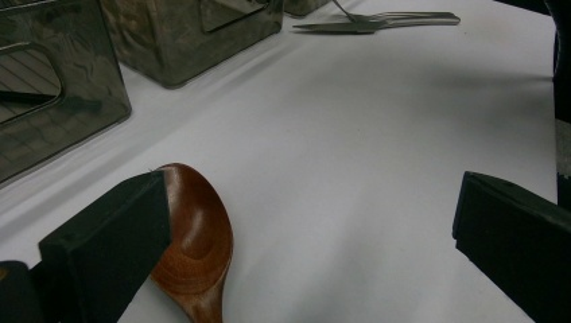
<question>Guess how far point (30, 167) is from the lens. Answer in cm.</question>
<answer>15.8 cm.</answer>
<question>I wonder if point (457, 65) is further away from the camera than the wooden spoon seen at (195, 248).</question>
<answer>Yes.</answer>
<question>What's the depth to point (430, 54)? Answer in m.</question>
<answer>0.309 m.</answer>
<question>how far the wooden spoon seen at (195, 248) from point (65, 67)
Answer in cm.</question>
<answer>11.3 cm.</answer>
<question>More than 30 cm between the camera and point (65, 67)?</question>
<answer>No.</answer>
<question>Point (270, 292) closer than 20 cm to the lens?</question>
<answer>Yes.</answer>
